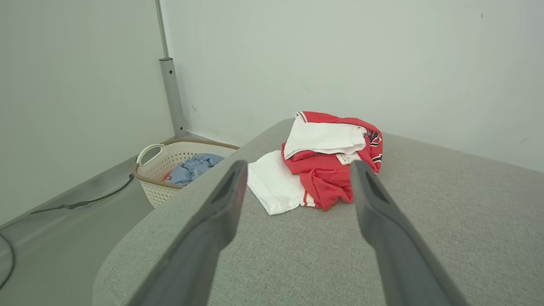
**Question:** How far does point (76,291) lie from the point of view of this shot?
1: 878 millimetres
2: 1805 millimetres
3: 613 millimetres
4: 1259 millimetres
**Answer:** 3: 613 millimetres

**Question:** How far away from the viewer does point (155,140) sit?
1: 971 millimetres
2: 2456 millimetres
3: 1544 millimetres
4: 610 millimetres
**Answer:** 1: 971 millimetres

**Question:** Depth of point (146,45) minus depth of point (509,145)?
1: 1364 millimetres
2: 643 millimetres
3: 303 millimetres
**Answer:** 3: 303 millimetres

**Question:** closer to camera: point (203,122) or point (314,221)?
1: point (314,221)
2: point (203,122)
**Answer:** 1: point (314,221)

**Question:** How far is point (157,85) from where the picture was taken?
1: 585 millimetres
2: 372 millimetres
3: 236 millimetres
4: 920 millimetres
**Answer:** 4: 920 millimetres

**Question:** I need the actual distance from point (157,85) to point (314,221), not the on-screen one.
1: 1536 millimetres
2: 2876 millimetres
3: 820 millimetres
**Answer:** 3: 820 millimetres

